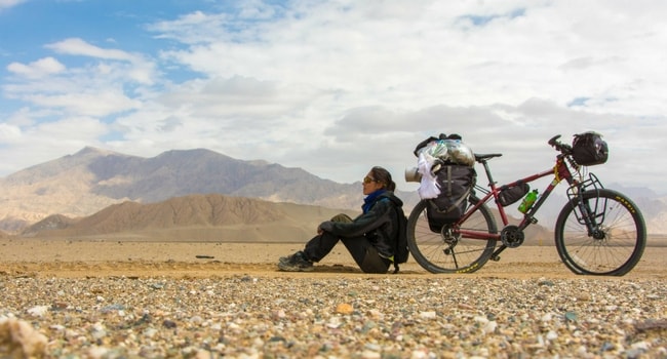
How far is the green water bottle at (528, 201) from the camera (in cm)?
730.9
